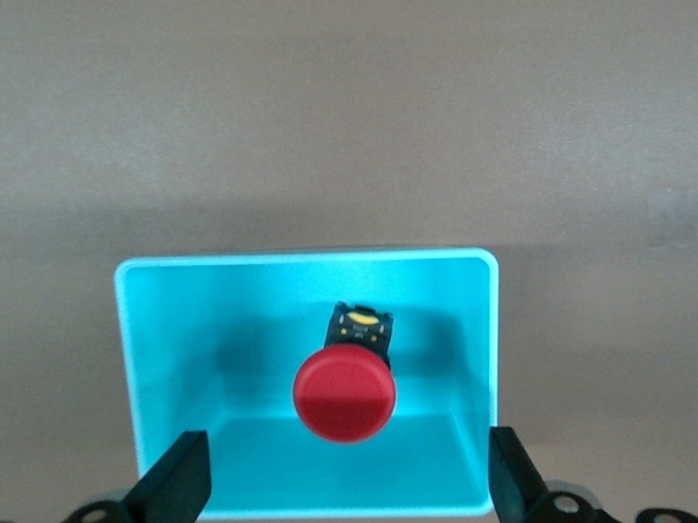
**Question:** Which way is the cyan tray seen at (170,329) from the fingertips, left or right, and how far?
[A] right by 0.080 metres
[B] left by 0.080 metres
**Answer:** B

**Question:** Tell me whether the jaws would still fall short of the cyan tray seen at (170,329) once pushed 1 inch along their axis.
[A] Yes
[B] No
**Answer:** A

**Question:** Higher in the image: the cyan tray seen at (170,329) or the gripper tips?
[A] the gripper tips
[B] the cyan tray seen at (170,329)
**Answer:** B

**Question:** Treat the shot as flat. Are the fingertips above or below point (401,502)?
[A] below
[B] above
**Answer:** B

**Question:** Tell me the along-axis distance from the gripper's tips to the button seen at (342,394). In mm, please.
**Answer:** 11 millimetres

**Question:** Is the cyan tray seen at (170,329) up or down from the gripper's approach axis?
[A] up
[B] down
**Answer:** A

